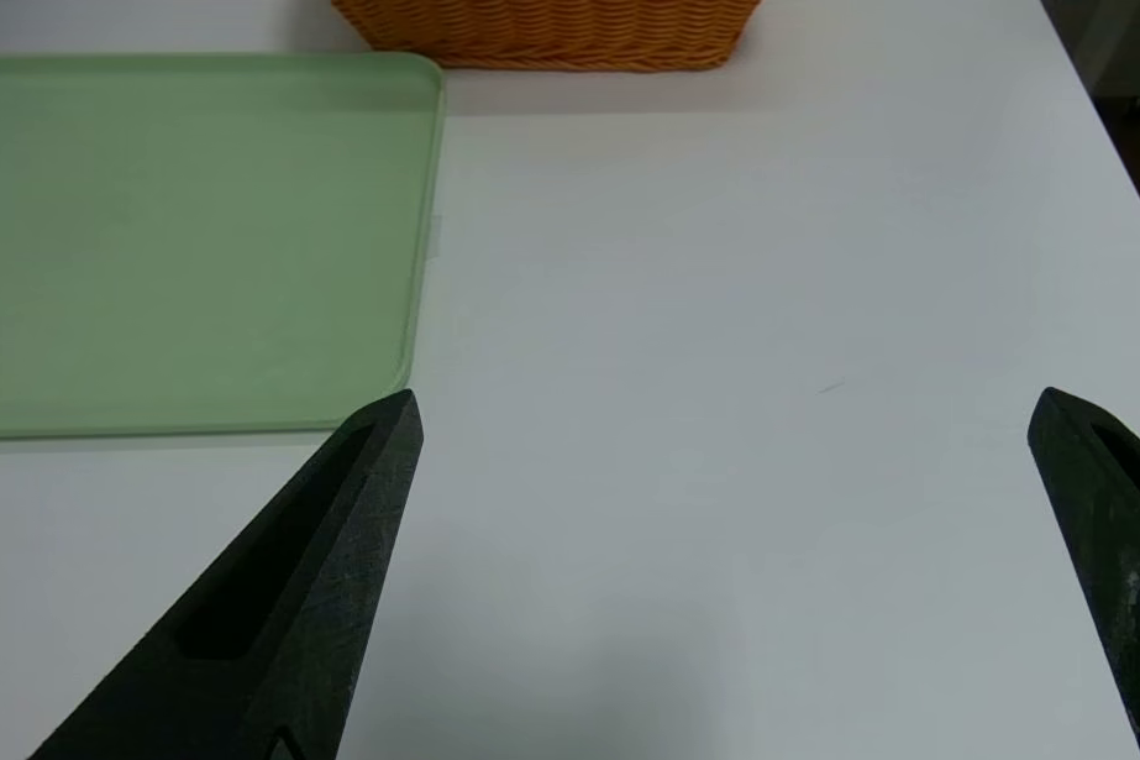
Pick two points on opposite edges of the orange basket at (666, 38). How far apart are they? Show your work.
Physical size ≈ 22.5 cm
Edge pixels: (362, 35), (740, 35)
Apparent size = 740 - 362 = 378 px
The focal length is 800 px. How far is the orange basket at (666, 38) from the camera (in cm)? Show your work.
Distance = focal length × physical size / apparent size = 800 × 22.5 / 378 = 47.6 cm
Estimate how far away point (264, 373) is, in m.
0.37
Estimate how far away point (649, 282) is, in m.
0.41
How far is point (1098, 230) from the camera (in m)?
0.44
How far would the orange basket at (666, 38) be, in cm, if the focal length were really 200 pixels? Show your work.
Distance = focal length × physical size / apparent size = 200 × 22.5 / 378 = 11.9 cm
